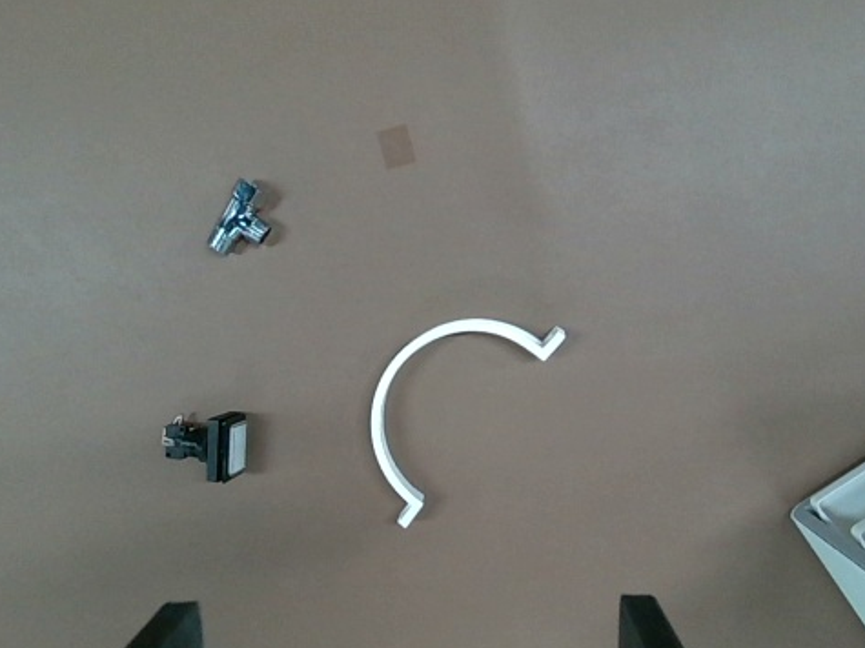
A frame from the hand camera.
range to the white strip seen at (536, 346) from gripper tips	0.391m.
